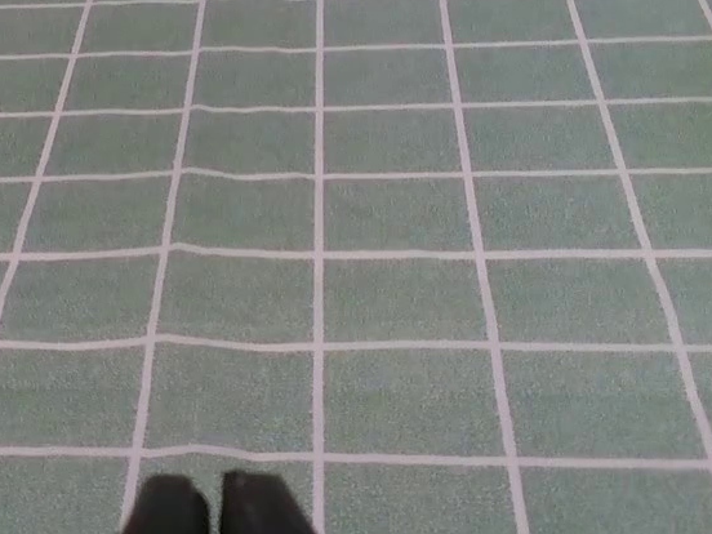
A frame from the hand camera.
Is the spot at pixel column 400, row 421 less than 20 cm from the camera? No
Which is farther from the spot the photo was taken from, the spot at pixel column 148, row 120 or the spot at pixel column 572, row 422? The spot at pixel column 148, row 120
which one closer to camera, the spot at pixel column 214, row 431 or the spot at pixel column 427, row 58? The spot at pixel column 214, row 431
